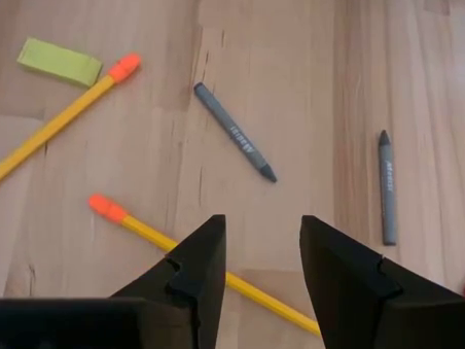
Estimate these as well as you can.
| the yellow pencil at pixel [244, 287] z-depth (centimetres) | 20.9 |
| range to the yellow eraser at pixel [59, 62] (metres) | 0.222 |
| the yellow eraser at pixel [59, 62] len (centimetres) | 5.1 |
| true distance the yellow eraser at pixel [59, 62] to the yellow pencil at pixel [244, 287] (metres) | 0.191 |
